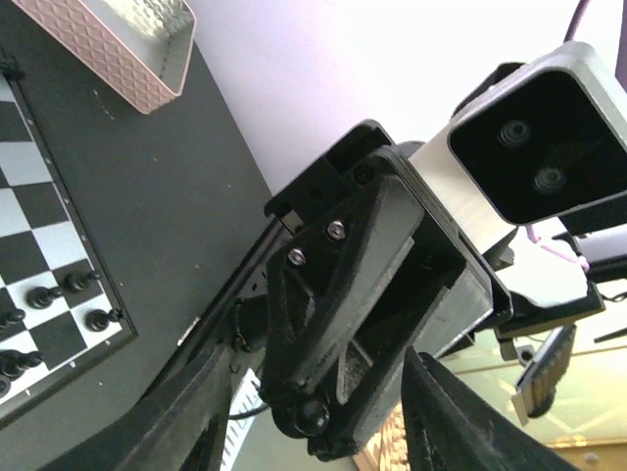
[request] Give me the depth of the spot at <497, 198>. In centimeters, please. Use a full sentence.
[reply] The spot at <497, 198> sits 12.8 cm from the camera.
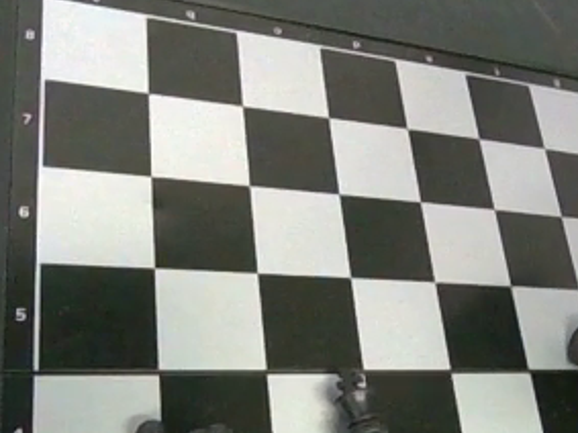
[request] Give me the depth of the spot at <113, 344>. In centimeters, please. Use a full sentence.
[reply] The spot at <113, 344> sits 22.8 cm from the camera.
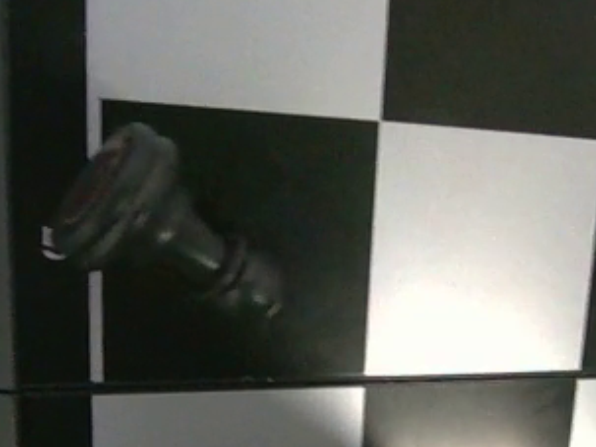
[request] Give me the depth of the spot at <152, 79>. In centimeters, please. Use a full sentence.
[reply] The spot at <152, 79> sits 8.9 cm from the camera.
